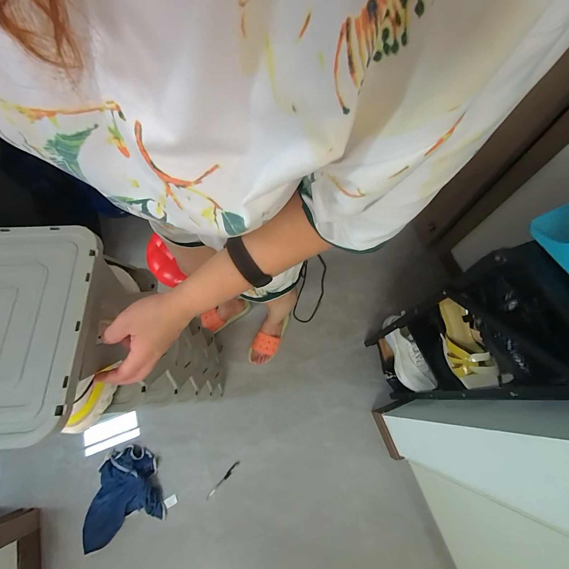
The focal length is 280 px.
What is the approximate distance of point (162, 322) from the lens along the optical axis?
0.324 metres

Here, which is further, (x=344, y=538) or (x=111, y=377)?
(x=344, y=538)

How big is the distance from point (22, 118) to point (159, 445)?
113.4 cm

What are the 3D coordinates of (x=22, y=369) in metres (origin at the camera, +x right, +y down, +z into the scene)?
(-0.288, 0.093, 0.310)

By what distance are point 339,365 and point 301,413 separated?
9.36 inches

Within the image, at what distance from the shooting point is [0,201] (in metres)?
0.996

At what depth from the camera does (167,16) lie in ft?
0.414

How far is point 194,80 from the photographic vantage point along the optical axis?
0.462ft

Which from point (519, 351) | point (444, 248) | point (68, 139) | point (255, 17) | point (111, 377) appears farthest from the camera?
point (444, 248)

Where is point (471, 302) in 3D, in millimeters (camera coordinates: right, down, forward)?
(366, 35, 552)

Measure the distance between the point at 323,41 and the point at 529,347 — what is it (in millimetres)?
554

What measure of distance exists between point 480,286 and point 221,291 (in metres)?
0.489

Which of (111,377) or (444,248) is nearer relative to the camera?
(111,377)

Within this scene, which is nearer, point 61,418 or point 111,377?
point 61,418

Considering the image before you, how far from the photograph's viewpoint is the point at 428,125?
0.120 m

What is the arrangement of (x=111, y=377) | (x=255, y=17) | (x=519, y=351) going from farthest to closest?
(x=519, y=351), (x=111, y=377), (x=255, y=17)

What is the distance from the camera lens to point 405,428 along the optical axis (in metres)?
0.857

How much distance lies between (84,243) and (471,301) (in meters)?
0.656

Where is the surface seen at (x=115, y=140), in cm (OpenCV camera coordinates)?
(-12.0, -10.2, 20.0)

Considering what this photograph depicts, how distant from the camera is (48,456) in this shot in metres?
1.052

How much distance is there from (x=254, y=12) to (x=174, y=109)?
64mm

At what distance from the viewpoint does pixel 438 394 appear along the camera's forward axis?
0.741 m

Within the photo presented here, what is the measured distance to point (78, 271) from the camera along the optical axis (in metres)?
0.350
